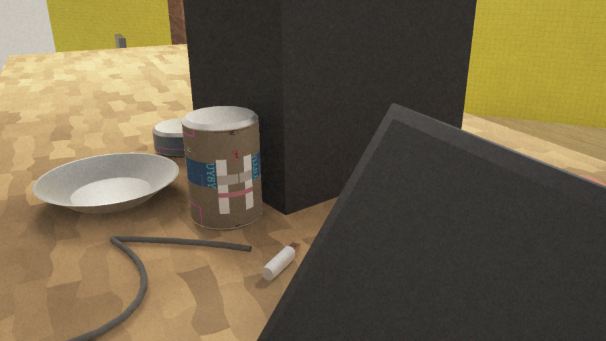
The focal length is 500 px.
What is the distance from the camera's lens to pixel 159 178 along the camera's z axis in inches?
23.36

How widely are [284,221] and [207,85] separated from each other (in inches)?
7.81

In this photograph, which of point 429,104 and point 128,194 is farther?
point 429,104

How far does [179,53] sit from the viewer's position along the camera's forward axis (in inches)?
60.74

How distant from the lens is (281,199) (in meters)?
0.53

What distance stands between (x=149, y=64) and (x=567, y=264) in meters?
1.33

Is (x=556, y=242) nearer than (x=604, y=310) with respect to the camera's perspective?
No

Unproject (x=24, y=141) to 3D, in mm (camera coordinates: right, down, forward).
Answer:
(-422, -44, 756)

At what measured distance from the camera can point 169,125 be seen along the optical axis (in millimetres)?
709

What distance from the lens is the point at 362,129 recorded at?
0.56 m

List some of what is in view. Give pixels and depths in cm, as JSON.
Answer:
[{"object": "can", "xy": [223, 166], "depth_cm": 46.5}, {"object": "plate", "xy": [106, 182], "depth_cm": 60.0}, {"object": "plug", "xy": [280, 261], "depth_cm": 42.1}]

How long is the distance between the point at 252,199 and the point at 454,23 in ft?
1.09

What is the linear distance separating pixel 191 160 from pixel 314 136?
5.06 inches

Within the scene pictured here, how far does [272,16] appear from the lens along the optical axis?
1.511 feet

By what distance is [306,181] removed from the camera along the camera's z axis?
530 millimetres

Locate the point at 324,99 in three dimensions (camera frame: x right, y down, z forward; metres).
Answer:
(0.023, -0.073, 0.512)

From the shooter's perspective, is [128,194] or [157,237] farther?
[128,194]

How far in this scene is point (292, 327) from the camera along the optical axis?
0.29m
